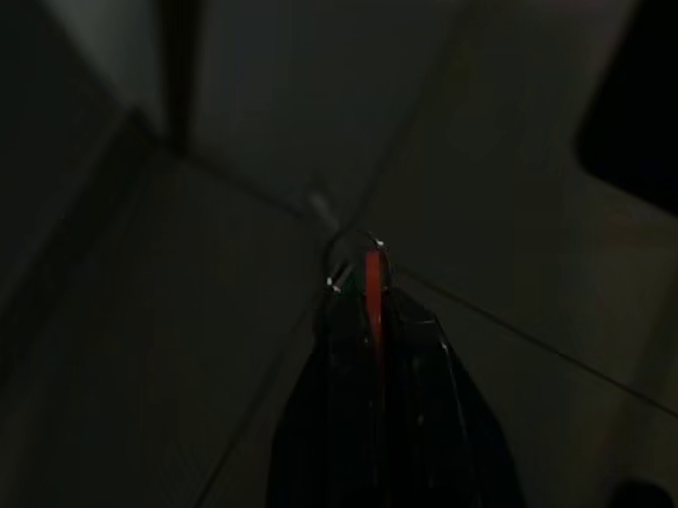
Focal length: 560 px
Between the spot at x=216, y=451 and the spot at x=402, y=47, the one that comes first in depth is the spot at x=216, y=451.
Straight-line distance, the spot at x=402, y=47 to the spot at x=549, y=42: 205 mm.
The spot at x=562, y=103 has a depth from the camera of 756 mm.
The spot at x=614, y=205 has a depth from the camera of 738 mm.
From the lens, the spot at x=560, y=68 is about 762 mm away.
